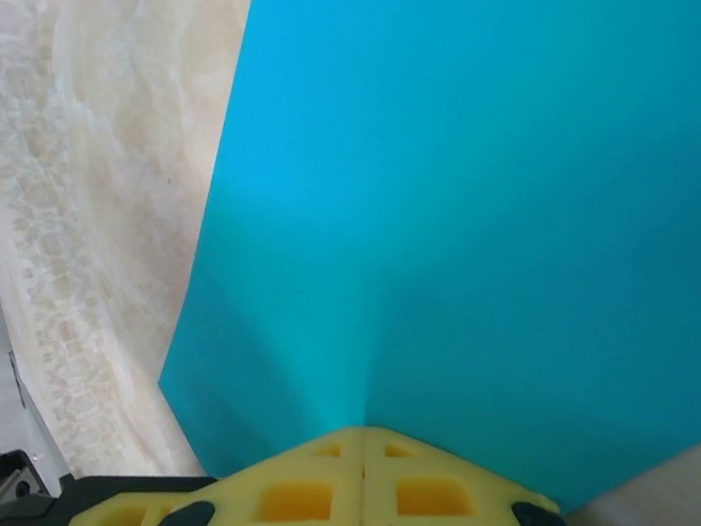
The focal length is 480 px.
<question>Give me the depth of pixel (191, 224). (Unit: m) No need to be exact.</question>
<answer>Around 0.13 metres.</answer>
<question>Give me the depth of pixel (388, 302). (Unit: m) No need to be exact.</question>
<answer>Around 0.08 metres.</answer>
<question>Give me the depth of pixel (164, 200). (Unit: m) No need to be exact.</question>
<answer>Around 0.14 metres.</answer>
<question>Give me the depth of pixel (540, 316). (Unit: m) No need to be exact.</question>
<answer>Around 0.06 metres.</answer>
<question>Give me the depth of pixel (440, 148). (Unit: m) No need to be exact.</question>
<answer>Around 0.07 metres.</answer>
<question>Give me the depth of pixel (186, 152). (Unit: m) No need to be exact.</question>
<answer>Around 0.12 metres.</answer>
